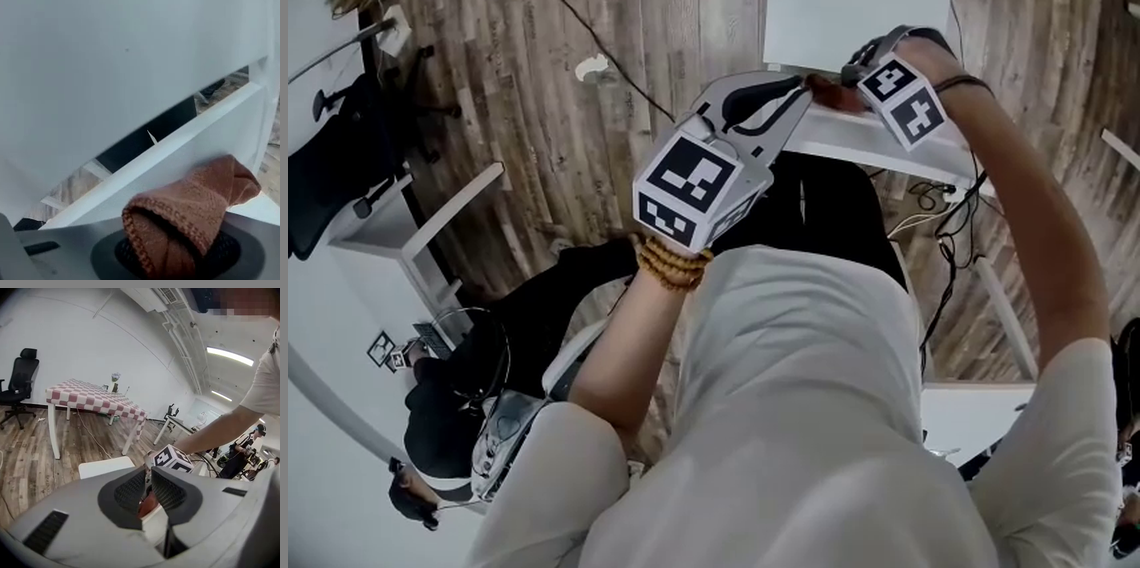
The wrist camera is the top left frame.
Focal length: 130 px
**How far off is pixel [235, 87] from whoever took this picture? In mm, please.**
1024 millimetres.

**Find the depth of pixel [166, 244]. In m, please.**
0.065 metres.

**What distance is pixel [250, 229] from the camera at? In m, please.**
0.047 metres.

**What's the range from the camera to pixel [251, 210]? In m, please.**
0.194 metres.

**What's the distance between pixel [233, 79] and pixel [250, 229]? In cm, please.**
163.4 centimetres.

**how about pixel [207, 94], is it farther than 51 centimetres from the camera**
Yes.

